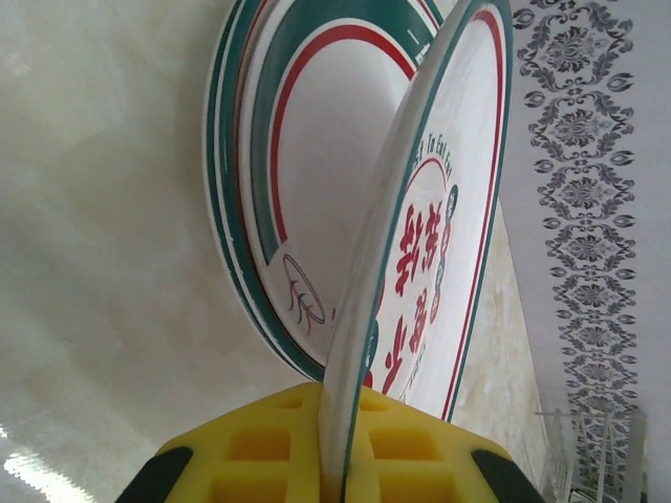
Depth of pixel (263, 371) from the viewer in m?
0.175m.
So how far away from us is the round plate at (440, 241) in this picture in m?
0.160m.
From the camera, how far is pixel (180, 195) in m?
0.144m.
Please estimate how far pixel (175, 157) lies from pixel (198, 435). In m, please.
0.102m.
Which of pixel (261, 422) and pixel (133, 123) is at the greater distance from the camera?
Pixel (133, 123).
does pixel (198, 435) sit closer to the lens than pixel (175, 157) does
Yes.
